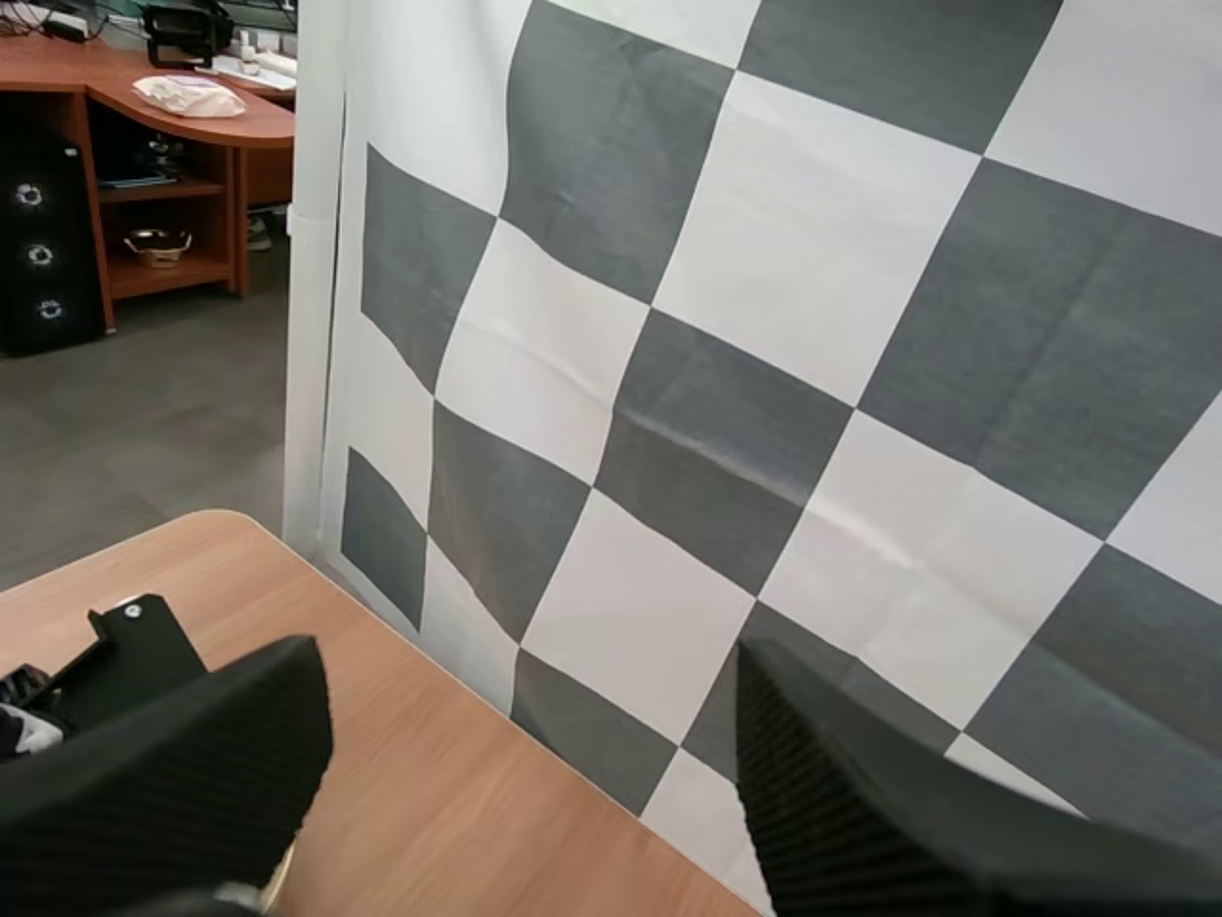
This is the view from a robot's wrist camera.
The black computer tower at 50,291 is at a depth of 1964 millimeters.
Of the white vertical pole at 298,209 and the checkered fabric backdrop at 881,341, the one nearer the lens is the checkered fabric backdrop.
